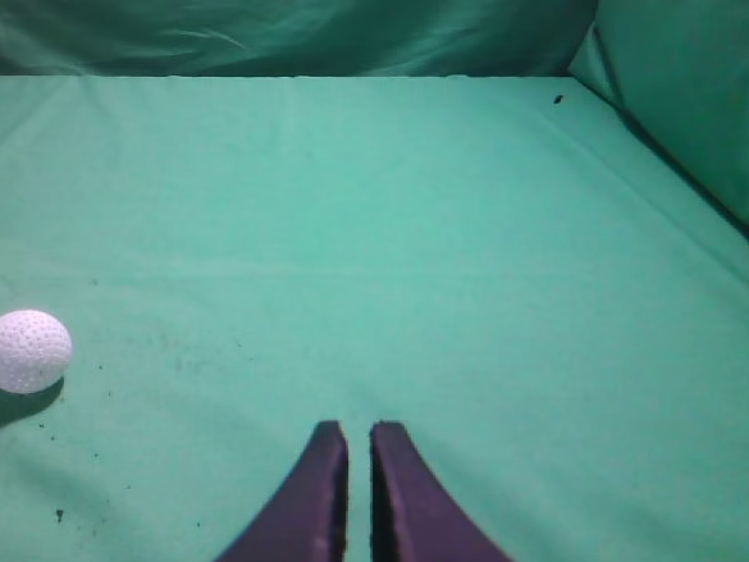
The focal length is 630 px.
Input: how far do the fingers have to go forward to get to the ball
Output: 155 mm
Input: Does the end effector need a leftward or rightward shift to align with the ball?
Output: left
